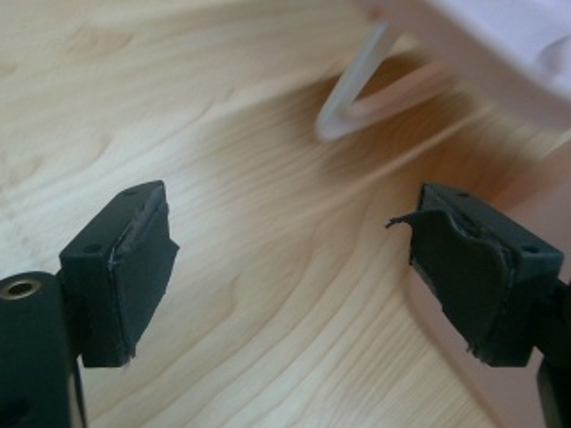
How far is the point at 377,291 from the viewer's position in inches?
8.29

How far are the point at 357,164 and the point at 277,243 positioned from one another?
8.2cm

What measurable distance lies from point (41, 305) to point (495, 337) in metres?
0.08

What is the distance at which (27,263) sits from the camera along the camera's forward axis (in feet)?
0.51

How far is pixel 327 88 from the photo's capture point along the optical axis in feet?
0.89

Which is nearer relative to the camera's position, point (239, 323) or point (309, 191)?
point (239, 323)

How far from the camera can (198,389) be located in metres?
0.16

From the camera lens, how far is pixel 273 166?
0.733ft

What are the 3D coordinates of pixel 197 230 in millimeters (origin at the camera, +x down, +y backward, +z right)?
(8, -188, -43)

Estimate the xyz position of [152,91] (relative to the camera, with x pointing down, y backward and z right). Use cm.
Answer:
(-7.0, -21.6, -7.6)

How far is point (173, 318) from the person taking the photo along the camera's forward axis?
166mm

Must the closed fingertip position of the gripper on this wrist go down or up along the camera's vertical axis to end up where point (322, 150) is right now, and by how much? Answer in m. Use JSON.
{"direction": "up", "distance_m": 0.035}

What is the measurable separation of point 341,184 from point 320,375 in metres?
0.11

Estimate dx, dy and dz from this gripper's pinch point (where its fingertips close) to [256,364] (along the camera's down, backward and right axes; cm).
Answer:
(7.1, -6.2, -1.2)

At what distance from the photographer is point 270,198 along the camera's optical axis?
213mm

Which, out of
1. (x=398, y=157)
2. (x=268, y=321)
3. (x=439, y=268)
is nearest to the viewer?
(x=439, y=268)

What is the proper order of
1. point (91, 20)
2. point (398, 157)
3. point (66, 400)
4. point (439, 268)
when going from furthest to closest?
point (398, 157)
point (91, 20)
point (439, 268)
point (66, 400)

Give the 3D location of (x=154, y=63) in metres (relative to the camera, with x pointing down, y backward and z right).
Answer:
(-0.090, -0.226, -0.078)

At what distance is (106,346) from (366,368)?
0.14m

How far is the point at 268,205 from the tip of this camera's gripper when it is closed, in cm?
10.3

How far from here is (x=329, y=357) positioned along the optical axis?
0.603 feet

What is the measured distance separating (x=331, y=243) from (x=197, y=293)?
7.8 centimetres

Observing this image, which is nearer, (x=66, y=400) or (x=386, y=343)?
(x=66, y=400)

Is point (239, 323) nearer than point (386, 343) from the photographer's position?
Yes

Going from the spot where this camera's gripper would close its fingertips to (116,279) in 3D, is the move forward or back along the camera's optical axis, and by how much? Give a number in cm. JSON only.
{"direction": "back", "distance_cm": 3.7}

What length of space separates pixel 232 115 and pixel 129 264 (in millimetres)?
169

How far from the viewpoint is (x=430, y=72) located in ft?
1.03
